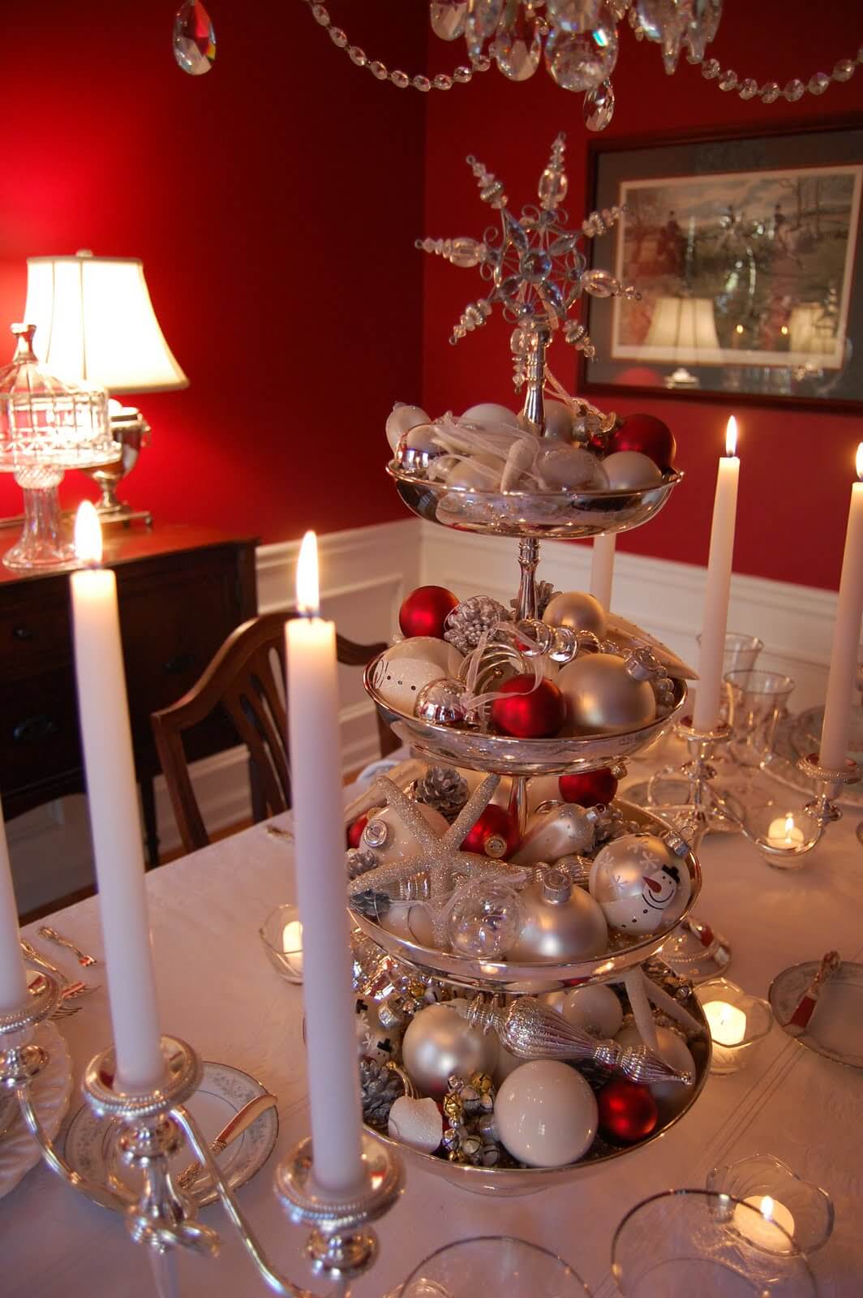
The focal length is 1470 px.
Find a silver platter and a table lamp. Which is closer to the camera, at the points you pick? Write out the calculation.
Silver platter: at (540, 967), depth: about 112.2 cm
Table lamp: at (103, 347), depth: about 254.2 cm
Compare the depths: 112.2 < 254.2
Answer: silver platter
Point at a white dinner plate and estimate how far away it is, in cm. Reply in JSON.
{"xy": [209, 1120], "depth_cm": 129.1}
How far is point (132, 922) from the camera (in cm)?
89.9
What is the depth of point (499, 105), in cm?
349.4
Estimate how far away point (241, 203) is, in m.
3.19
